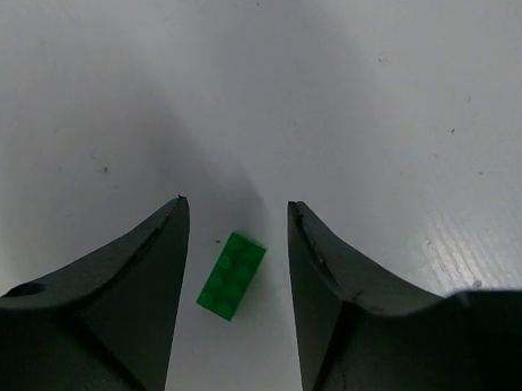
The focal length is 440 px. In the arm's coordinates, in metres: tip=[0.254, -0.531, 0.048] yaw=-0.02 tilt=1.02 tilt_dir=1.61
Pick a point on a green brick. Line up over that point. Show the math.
Green brick: pixel (238, 261)
Where the gripper would land: (248, 211)
Gap right in the picture ~ -0.003 m
Gap up in the picture ~ -0.020 m
Picture right, in the arm's axes = (cos(yaw), sin(yaw)) = (cos(-0.02), sin(-0.02)) = (1.000, -0.020)
Picture up, in the arm's axes = (-sin(yaw), cos(yaw)) = (0.020, 1.000)
Move = gap right * picture right + gap up * picture up = -0.003 * (1.000, -0.020) + (-0.020) * (0.020, 1.000) = (-0.003, -0.020) m
Goal = tip + move = (0.254, -0.531) + (-0.003, -0.020) = (0.251, -0.551) m
Length of the move = sqrt((-0.003)**2 + (-0.020)**2) = 0.02022 m
Lined up already (within 0.02 m)? 0.02022 >= 0.02, so no
